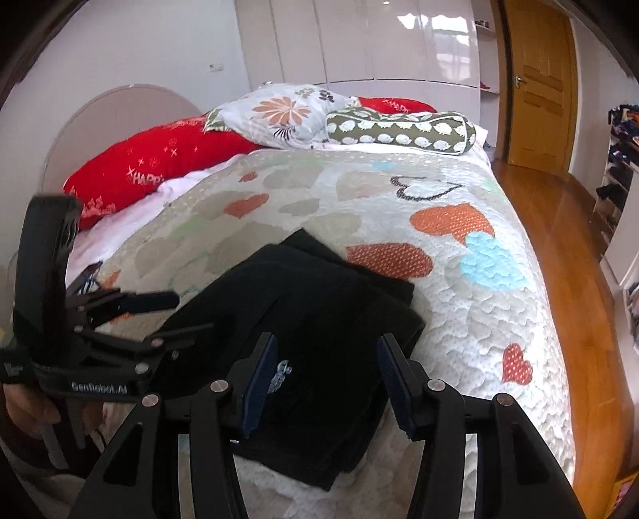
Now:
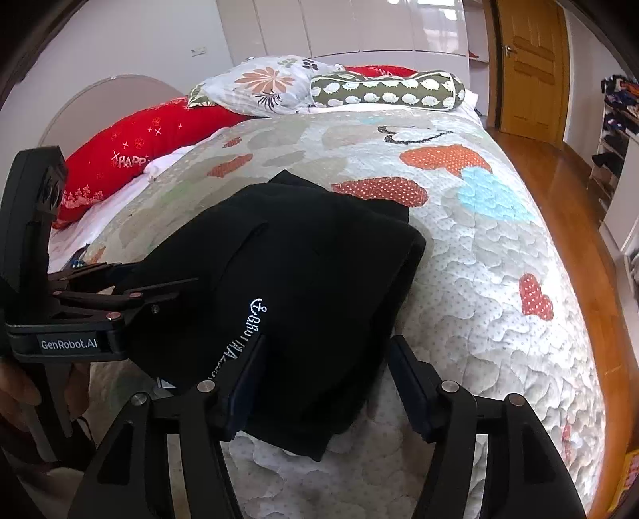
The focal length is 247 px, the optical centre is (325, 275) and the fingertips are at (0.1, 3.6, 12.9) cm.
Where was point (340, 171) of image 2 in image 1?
[353, 231]
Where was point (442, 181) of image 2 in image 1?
[447, 249]
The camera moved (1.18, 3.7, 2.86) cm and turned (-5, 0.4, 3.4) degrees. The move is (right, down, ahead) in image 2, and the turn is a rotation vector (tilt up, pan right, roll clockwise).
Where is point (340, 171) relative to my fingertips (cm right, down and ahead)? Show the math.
Match in image 1: (353, 231)
Lens distortion: too large to triangulate
Depth by eye: about 26.2 cm
Right of the camera: about 1.6 cm
Down from the camera: about -11.8 cm
From the fingertips = (right, down, depth) - fingertips = (1.6, -11.8, 26.2) - (0.1, 3.6, 12.9) = (1.5, -15.4, 13.3) cm
Between the fingers? no
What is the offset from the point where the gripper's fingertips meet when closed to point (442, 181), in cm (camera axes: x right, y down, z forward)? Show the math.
Match in image 1: (447, 249)
Lens distortion: too large to triangulate
Depth by eye: about 21.9 cm
Right of the camera: about 11.9 cm
Down from the camera: about -9.6 cm
From the fingertips = (right, down, depth) - fingertips = (11.9, -9.6, 21.9) - (0.1, 3.6, 12.9) = (11.8, -13.2, 9.0) cm
Between the fingers? no
